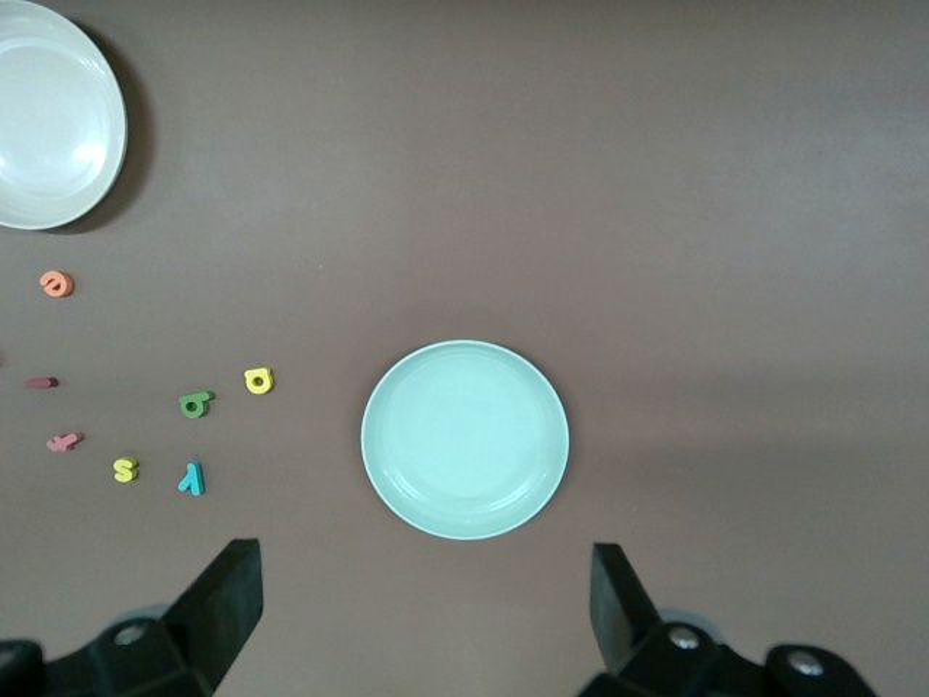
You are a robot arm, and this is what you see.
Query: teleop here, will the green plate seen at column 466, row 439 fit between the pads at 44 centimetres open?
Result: yes
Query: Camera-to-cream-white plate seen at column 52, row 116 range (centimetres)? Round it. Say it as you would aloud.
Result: fifty-two centimetres
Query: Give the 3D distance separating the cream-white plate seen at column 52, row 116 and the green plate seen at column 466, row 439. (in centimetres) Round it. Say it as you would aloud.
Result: fifty centimetres
